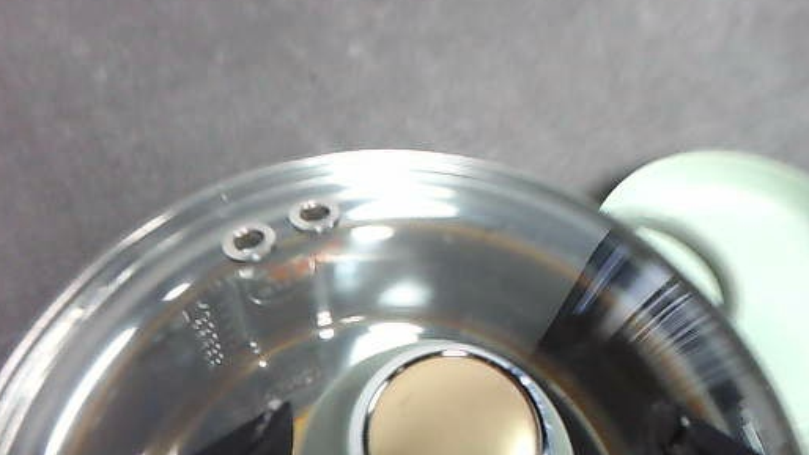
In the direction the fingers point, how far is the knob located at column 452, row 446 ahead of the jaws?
1.9 centimetres.
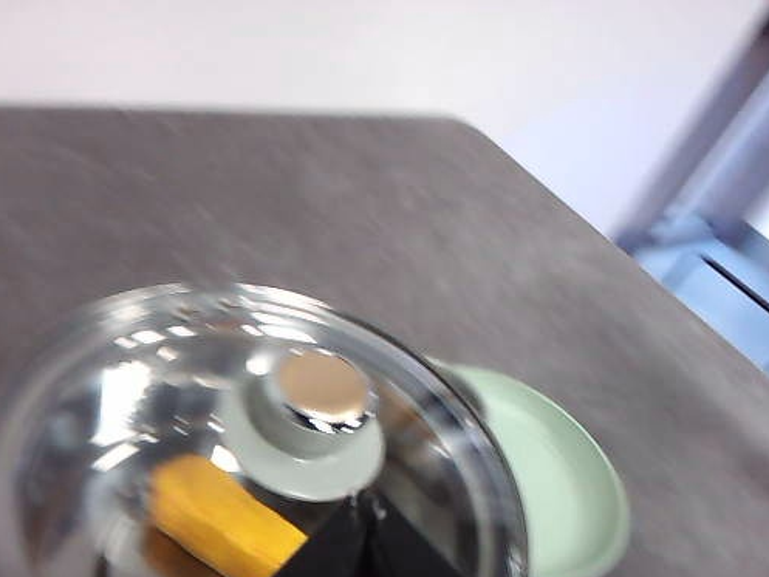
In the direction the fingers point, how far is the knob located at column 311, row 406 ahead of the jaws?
12.4 centimetres.
